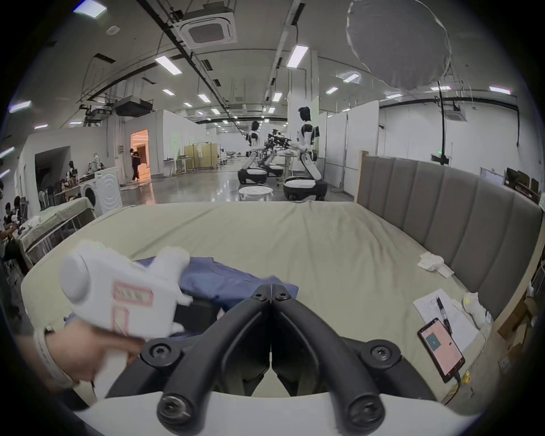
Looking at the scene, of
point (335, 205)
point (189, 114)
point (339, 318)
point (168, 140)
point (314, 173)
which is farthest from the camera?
point (189, 114)

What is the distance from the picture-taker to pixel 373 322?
0.257 metres

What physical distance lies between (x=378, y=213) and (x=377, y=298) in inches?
25.45

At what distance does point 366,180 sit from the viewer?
93.3 cm

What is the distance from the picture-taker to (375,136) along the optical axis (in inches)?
77.40

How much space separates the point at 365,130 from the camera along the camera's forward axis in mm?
2184

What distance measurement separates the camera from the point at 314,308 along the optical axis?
311 millimetres

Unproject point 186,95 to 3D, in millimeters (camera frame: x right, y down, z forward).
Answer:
(-4327, -6144, 5769)

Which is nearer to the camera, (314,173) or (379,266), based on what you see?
(379,266)

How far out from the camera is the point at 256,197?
4.253ft

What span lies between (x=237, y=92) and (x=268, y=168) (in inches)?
229.68

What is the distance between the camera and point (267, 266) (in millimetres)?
451

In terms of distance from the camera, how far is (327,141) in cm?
369.2

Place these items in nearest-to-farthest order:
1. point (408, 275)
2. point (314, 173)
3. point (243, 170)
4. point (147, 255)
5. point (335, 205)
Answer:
point (408, 275)
point (147, 255)
point (335, 205)
point (314, 173)
point (243, 170)

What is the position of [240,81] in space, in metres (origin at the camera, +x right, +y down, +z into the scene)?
(-1.618, -6.985, 6.167)

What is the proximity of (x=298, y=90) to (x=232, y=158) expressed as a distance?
419.0cm

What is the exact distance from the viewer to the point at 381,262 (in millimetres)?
441

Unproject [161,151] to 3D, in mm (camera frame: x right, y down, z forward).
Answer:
(-4772, -2845, 5441)

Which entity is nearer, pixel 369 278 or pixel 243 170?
pixel 369 278

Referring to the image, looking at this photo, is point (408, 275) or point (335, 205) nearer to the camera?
point (408, 275)

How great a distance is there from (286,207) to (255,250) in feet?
1.571

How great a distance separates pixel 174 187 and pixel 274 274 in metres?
4.712

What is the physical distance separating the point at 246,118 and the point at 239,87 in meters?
1.976
